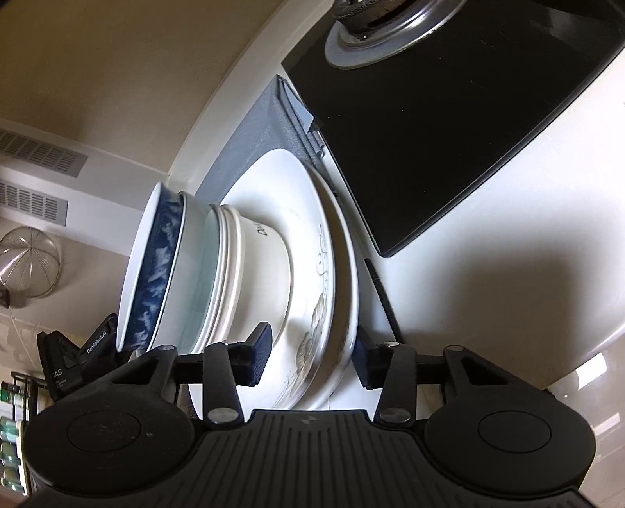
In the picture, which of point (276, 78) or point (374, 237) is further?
point (276, 78)

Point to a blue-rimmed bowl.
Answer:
(156, 266)

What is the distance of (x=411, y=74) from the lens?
7.33 inches

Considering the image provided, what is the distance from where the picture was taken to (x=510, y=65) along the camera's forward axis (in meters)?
0.122

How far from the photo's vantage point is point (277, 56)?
42.6 cm

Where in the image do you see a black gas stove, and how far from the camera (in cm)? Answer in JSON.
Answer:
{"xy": [449, 117], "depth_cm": 15.7}

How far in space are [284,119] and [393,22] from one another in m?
0.174

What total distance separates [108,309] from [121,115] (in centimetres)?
40.1

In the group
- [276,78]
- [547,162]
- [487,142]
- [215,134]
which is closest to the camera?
[547,162]

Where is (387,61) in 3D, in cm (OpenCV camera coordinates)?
(6.3, -17.9, 20.7)

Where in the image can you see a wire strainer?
[29, 262]

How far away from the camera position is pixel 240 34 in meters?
0.394

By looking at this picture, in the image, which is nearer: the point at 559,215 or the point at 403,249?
the point at 559,215

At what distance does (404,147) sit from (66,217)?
24.71 inches

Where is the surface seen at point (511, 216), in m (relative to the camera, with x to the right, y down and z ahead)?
(0.095, -0.024, 0.118)

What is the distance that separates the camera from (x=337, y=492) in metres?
0.038

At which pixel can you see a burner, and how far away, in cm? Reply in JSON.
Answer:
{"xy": [390, 31], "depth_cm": 18.9}

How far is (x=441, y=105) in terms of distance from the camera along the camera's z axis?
162 millimetres

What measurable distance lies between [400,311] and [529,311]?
7.1 centimetres

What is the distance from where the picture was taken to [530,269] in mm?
106

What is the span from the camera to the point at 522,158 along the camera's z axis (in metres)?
0.116
